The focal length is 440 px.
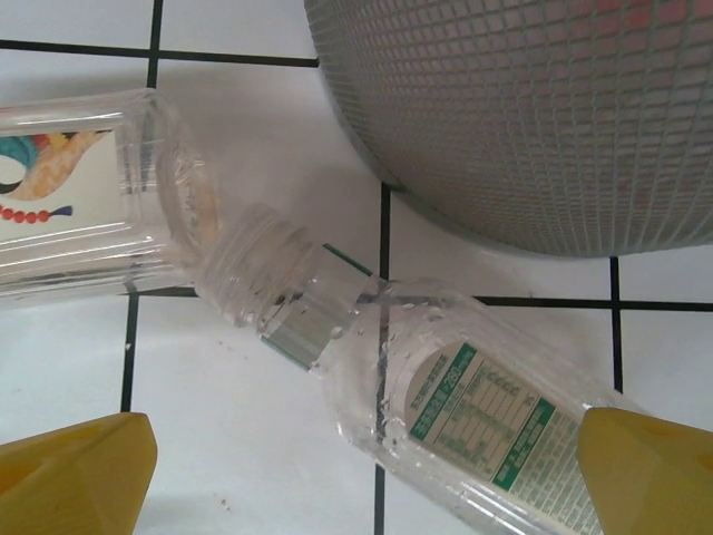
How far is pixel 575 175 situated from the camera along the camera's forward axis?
0.336 feet

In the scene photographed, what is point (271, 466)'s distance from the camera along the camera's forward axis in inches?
6.72

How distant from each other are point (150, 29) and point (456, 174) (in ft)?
0.489

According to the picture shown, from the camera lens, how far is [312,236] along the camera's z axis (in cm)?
18.1

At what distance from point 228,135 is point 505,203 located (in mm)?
116

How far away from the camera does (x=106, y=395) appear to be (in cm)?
16.9

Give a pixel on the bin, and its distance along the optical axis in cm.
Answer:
[536,112], 9.1 cm

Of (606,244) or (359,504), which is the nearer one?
(606,244)

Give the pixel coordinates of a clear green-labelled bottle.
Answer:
[467, 412]

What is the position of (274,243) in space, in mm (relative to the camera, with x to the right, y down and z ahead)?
(-26, -9, 142)

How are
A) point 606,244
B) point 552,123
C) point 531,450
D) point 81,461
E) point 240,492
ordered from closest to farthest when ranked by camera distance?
point 81,461, point 552,123, point 531,450, point 606,244, point 240,492

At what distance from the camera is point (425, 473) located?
0.118 metres

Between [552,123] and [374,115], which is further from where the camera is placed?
[374,115]

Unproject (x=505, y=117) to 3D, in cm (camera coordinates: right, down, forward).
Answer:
(3.4, -3.5, 9.9)

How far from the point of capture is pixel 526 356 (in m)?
0.125

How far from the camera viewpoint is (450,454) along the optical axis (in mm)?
118

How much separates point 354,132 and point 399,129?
5.1cm

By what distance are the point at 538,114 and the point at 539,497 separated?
9.7cm

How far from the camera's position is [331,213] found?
18.3 centimetres
